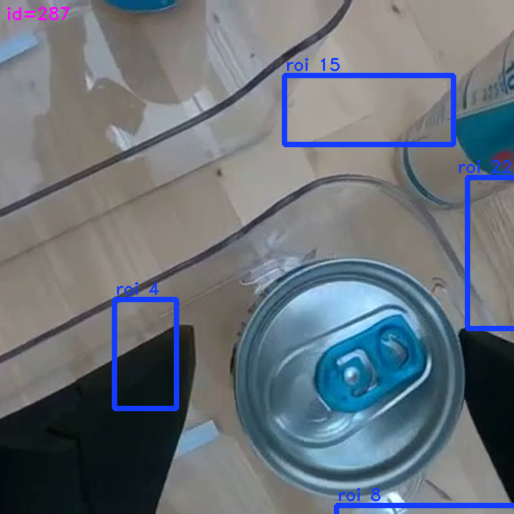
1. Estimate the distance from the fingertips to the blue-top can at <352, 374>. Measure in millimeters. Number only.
14
